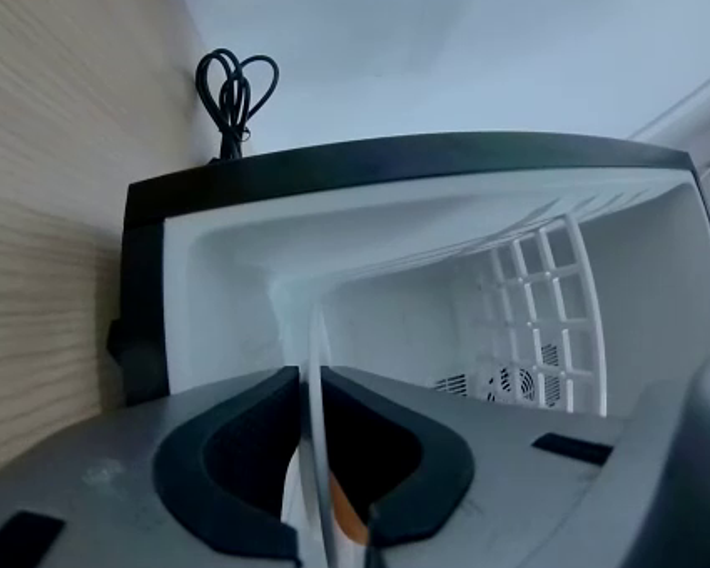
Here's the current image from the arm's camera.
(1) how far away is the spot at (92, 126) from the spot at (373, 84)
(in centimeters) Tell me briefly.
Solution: approx 42.6 centimeters
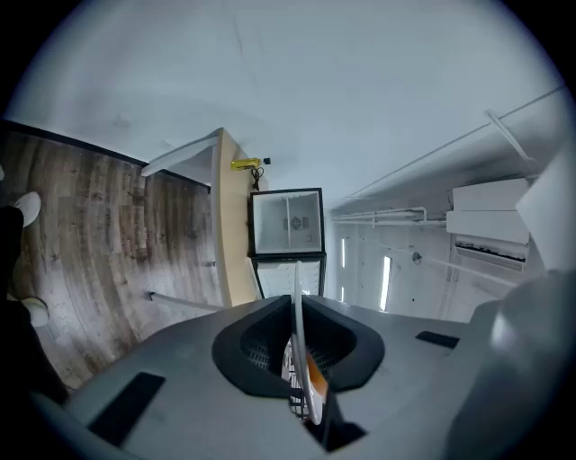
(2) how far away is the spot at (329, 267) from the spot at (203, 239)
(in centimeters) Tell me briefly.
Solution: approx 482.7 centimeters
